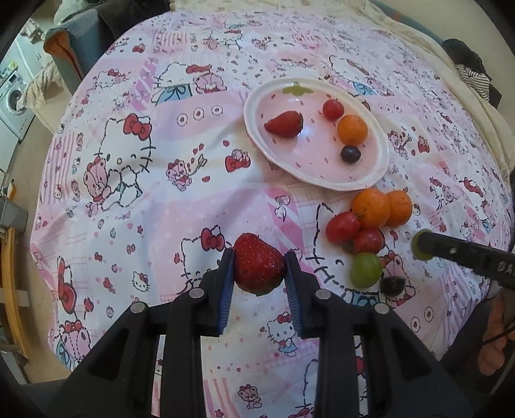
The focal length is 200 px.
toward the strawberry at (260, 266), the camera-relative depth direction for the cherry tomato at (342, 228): closer
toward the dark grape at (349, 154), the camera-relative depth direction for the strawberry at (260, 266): farther
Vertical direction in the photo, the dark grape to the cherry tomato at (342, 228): down.
